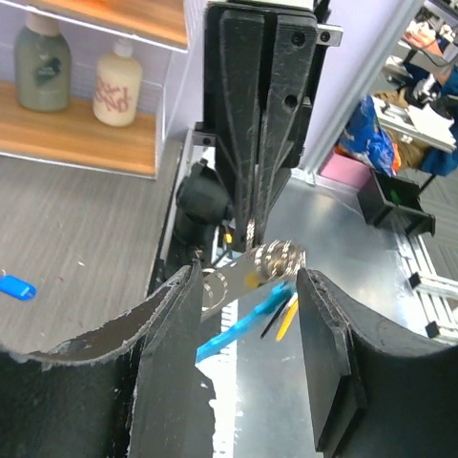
Ignoring left-right and up-down, how far ahead of the fingers along the gripper's axis is the blue tag (cm)?
~16.5 centimetres
Does the blue tag sit on the left-hand side of the gripper in this picture? Answer yes or no.
yes
